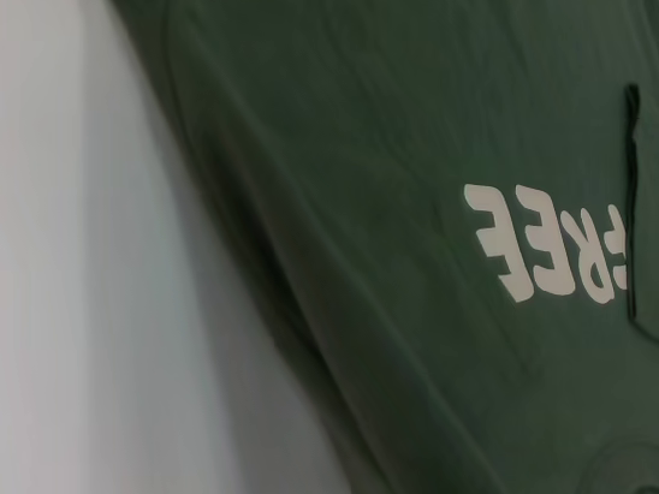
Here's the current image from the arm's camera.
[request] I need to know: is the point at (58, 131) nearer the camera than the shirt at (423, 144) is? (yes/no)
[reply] Yes.
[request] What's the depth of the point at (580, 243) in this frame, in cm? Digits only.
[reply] 37.0
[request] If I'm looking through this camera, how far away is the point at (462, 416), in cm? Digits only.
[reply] 26.3
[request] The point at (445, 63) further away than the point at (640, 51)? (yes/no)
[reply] No.
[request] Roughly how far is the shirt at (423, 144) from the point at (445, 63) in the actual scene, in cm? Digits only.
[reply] 5.3
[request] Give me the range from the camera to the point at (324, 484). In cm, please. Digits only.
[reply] 21.7
